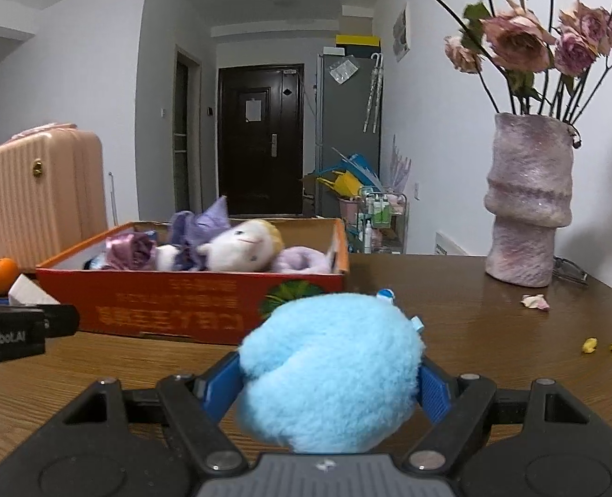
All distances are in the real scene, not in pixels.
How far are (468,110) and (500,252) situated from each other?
861 mm

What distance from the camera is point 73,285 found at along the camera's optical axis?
28.6 centimetres

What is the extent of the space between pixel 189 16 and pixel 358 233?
316.6 cm

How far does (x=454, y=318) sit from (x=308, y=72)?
465.3 centimetres

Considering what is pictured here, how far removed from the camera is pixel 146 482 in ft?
0.145

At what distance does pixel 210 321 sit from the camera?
0.943 feet

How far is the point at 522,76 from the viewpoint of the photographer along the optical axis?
327mm

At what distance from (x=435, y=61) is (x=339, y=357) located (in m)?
1.648

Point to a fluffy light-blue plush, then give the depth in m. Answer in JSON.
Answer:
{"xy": [331, 370], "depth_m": 0.111}

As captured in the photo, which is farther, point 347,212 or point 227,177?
point 227,177

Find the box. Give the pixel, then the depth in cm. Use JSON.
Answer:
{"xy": [187, 304], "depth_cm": 28.3}

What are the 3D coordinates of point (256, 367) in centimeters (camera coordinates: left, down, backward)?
(1.9, 4.5, -12.7)

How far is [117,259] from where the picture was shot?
342 millimetres

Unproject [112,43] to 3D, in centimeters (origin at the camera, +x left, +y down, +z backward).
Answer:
(164.0, -175.1, -219.8)

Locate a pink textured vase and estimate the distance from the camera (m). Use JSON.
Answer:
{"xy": [529, 210], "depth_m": 0.384}

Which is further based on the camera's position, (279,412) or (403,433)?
(403,433)

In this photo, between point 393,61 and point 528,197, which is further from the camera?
point 393,61

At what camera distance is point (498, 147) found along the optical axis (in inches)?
16.46

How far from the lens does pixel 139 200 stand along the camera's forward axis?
2632mm

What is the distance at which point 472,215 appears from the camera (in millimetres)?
1092
